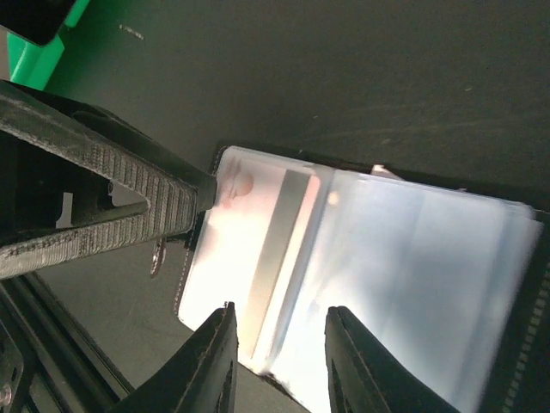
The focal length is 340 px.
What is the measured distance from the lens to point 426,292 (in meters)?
0.115

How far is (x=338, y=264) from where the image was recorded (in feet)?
0.441

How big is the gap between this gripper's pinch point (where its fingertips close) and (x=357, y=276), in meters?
0.046

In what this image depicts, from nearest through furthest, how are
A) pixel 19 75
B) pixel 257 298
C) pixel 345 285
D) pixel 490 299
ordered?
pixel 490 299
pixel 345 285
pixel 257 298
pixel 19 75

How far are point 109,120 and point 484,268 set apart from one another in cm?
16.9

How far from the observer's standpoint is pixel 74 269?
0.261 metres

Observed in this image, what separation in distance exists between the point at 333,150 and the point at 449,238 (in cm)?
6.3

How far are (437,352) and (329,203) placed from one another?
0.215 ft

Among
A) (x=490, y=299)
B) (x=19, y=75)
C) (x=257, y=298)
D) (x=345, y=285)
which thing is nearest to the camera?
(x=490, y=299)

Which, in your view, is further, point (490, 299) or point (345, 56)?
point (345, 56)

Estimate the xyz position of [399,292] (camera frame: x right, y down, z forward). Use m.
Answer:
(0.046, 0.030, 0.120)

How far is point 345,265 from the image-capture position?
0.436 ft

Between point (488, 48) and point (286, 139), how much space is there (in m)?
0.089

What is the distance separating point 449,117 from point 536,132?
2.8 centimetres

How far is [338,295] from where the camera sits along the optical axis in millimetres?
133

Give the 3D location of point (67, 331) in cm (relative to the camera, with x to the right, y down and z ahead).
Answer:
(-15.8, 9.6, 25.7)

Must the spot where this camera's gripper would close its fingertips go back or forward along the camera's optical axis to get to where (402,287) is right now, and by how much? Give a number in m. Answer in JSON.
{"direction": "forward", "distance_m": 0.024}

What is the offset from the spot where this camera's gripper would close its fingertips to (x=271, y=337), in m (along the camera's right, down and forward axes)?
(-0.003, 0.023, 0.051)

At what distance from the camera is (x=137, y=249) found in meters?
0.222

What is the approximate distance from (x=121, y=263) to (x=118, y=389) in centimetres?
8.0

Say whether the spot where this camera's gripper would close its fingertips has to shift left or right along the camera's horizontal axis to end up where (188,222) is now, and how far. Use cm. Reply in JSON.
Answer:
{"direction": "left", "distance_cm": 3.1}

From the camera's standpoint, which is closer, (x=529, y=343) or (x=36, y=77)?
(x=529, y=343)

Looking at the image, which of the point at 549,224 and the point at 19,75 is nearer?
the point at 549,224

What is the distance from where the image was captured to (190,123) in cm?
20.9

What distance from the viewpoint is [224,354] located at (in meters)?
0.088

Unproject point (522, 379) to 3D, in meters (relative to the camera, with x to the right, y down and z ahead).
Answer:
(0.080, 0.054, 0.106)

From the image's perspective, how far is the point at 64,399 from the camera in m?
0.241
